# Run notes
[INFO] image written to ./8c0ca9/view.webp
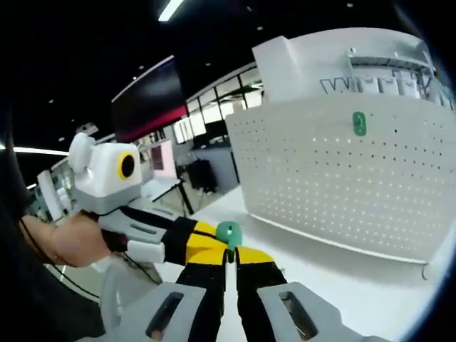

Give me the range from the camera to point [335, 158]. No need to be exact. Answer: Approximately 10 in.
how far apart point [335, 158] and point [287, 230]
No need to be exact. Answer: Approximately 11 in.
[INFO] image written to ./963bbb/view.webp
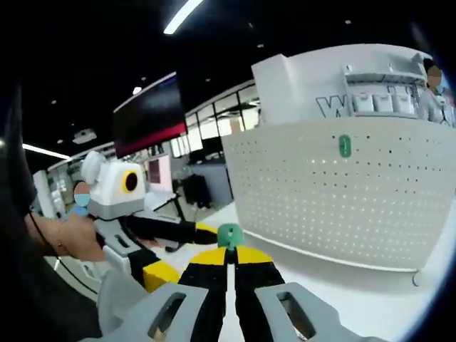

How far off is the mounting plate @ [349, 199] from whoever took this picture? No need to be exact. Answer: Approximately 10 in.
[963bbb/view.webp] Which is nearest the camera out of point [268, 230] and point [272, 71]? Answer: Point [268, 230].
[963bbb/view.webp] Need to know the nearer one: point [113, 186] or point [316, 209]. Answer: Point [113, 186].
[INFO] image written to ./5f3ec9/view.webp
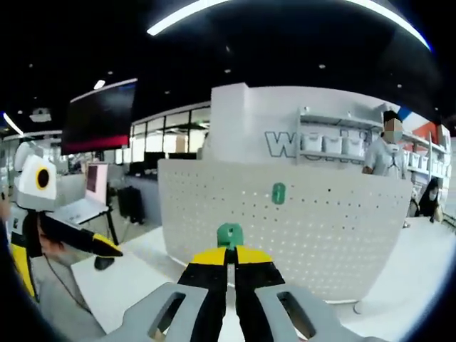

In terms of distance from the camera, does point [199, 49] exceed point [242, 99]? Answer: No.
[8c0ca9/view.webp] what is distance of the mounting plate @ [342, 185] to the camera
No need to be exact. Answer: Approximately 10 in.
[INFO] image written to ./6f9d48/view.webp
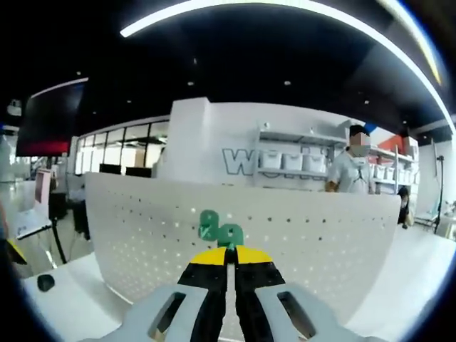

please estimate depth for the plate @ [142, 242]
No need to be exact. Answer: Approximately 9 in.
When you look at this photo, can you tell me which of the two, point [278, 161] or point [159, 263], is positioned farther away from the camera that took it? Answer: Point [278, 161].
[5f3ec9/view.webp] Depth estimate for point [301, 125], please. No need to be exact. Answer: Approximately 92 in.
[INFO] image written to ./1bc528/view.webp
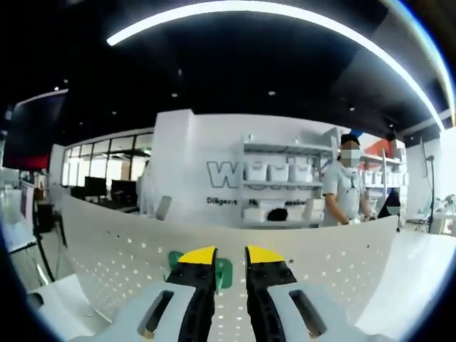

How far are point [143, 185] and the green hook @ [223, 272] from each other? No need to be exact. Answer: Approximately 102 in.
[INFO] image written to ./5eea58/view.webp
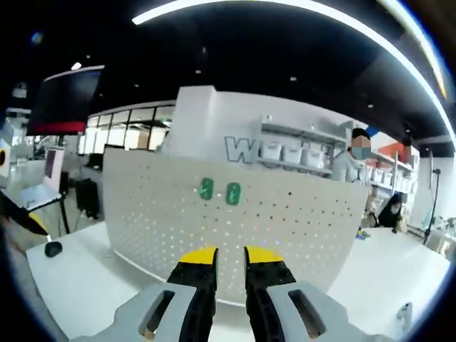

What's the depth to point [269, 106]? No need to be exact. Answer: Approximately 103 in.
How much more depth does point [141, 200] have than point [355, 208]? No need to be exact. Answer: Approximately 3 in.
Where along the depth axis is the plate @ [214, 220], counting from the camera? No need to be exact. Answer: Approximately 12 in.
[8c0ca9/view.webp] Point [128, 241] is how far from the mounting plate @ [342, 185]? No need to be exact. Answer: Approximately 14 in.
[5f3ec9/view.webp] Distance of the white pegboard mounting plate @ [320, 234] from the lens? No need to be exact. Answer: Approximately 10 in.
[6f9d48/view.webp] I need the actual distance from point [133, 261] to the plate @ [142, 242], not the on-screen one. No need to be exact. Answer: Approximately 3 in.
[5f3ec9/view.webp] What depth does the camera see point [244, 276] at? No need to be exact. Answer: Approximately 3 in.
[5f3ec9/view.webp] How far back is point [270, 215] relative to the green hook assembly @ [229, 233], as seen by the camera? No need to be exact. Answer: Approximately 7 in.
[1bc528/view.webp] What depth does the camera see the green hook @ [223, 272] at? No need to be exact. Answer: Approximately 6 in.
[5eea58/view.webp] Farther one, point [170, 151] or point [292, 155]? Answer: Point [170, 151].
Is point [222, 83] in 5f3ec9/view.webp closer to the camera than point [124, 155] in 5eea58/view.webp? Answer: No.
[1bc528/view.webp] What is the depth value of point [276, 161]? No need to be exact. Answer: Approximately 102 in.
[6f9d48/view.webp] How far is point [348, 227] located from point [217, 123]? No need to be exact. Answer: Approximately 113 in.
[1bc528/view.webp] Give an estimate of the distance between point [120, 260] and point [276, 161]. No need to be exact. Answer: Approximately 104 in.
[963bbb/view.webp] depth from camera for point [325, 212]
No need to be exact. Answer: Approximately 12 in.
